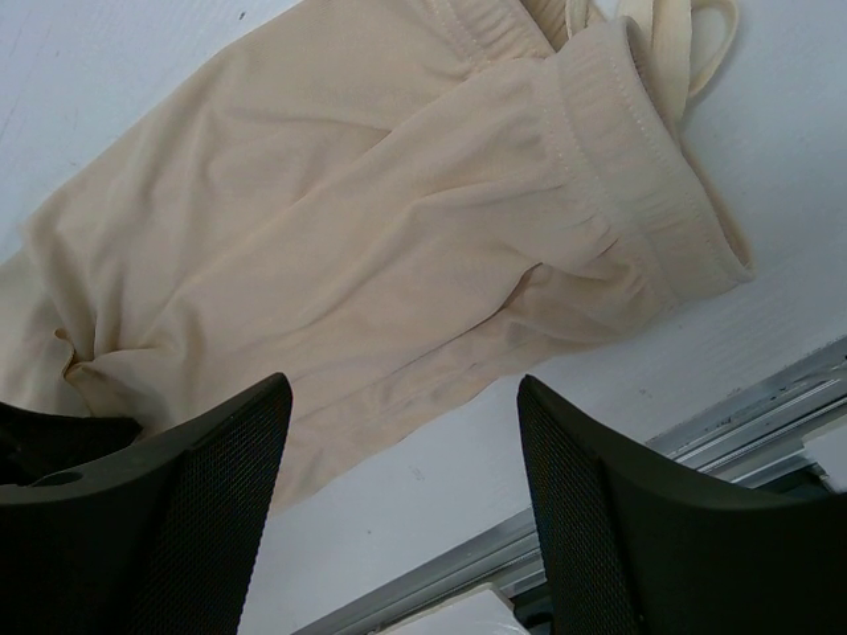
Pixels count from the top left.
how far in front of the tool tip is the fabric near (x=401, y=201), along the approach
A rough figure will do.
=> ~13 cm.
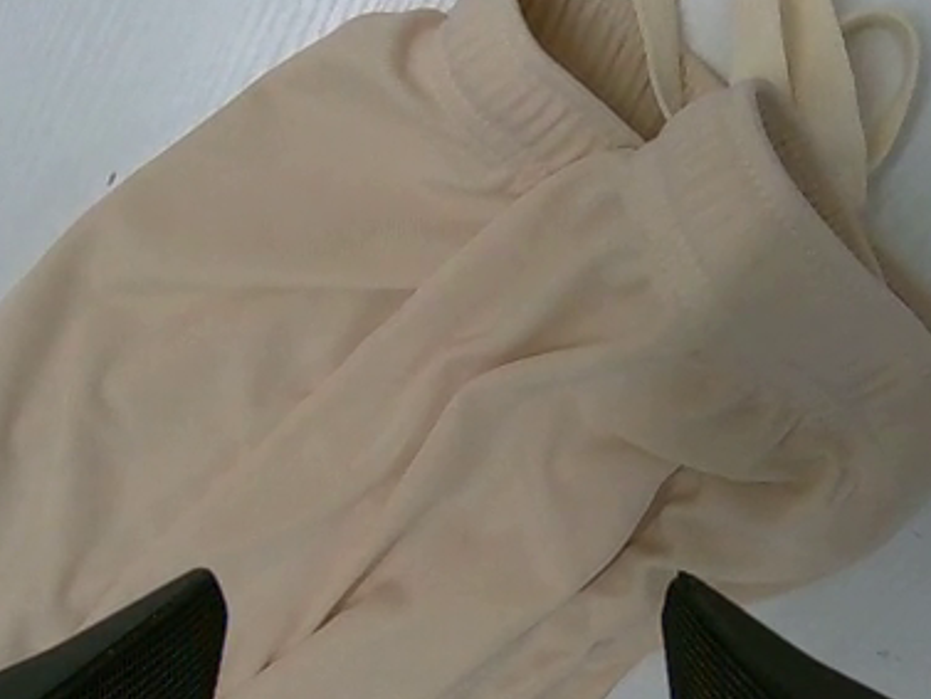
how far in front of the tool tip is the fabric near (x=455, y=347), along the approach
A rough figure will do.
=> ~12 cm.
